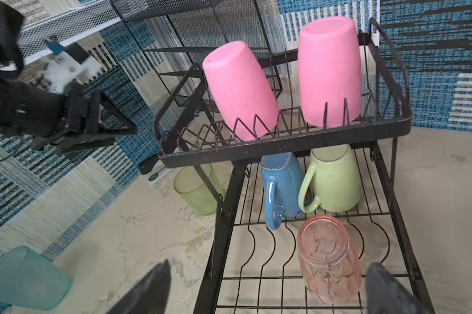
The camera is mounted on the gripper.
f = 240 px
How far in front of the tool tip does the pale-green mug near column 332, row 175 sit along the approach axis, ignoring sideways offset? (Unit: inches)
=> 9.7 in more.
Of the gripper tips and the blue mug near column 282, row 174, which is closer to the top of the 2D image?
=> The blue mug near column 282, row 174 is nearer the top of the 2D image than the gripper tips.
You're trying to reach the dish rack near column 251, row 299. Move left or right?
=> Left, judging by the image.
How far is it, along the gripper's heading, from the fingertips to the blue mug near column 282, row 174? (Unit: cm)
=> Roughly 26.0 cm ahead of the tips.
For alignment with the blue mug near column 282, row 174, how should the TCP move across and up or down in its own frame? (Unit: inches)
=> In the tool frame, pointing the fingers straight at the blue mug near column 282, row 174 calls for a shift of 0.8 in to the right and 4.8 in down.
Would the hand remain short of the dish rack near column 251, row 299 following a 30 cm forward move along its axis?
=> no
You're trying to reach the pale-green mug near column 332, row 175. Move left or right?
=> Right!
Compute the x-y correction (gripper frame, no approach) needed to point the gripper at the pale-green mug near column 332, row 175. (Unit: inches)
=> In the gripper frame, pointing the fingers straight at the pale-green mug near column 332, row 175 calls for a shift of 3.8 in to the right and 4.5 in down.
